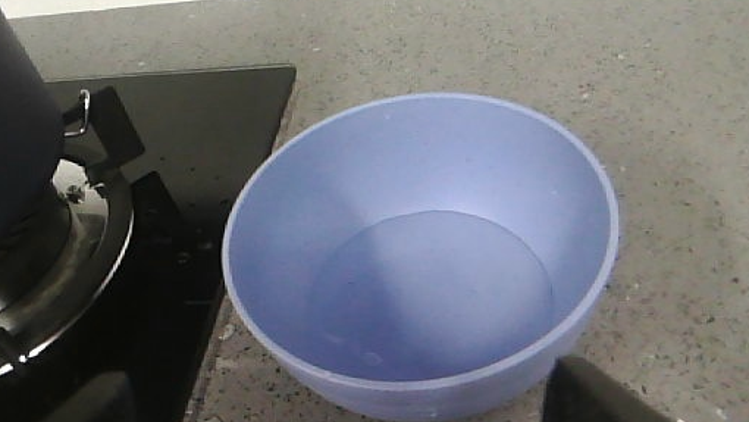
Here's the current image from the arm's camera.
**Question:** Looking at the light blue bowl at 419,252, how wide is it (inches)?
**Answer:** 5.5 inches.

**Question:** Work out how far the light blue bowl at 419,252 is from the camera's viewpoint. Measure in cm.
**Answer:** 33.3 centimetres.

